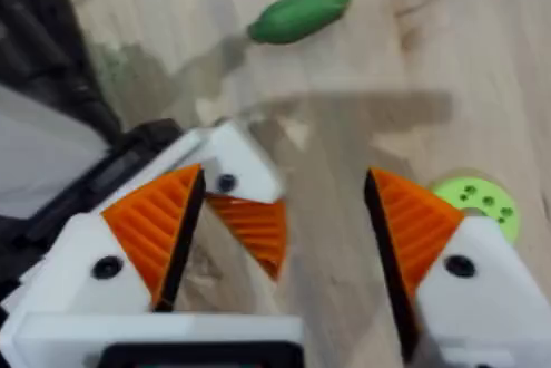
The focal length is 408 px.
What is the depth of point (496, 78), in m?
0.37
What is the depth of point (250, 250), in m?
0.24
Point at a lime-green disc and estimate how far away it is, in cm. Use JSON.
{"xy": [480, 201], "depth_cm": 36.4}
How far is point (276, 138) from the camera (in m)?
0.40
